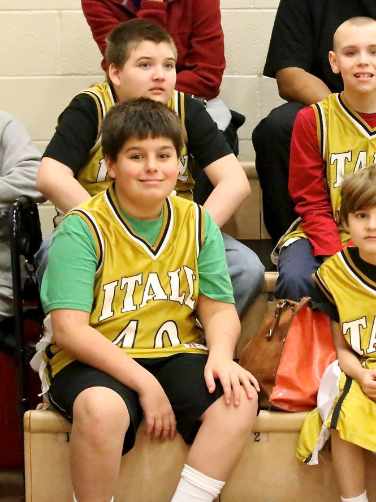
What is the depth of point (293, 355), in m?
6.407
